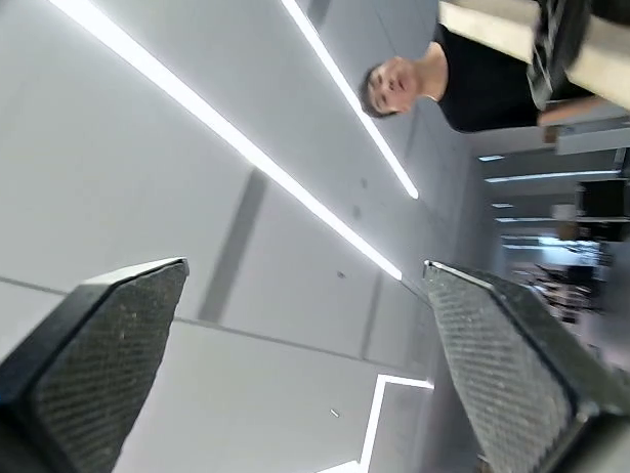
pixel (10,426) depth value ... 9cm.
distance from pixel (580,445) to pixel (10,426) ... 18cm.
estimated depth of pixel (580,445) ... 10cm.
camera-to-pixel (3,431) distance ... 9cm.
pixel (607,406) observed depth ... 9cm.
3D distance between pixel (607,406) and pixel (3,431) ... 19cm.
